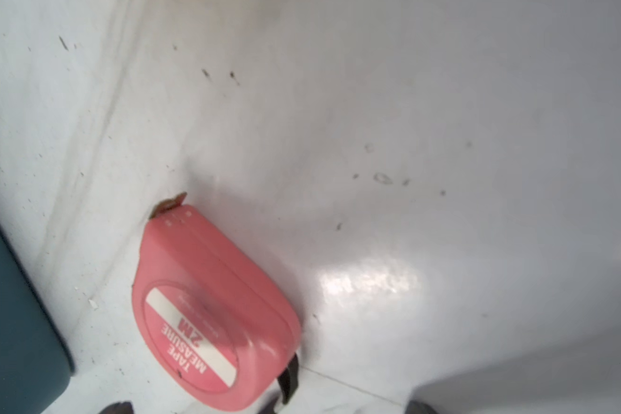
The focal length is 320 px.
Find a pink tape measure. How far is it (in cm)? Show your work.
Location: (215, 317)
Opposite edges: (140, 247), (290, 396)
Apparent size = √((290 − 140)² + (396 − 247)²) = 211 px
Physical size ≈ 6.9 cm
Distance from the camera = focal length × physical size / apparent size = 320 × 6.9 / 211 = 10.5 cm
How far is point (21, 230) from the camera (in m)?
0.200
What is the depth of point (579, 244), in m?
0.060
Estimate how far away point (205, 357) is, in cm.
10.7
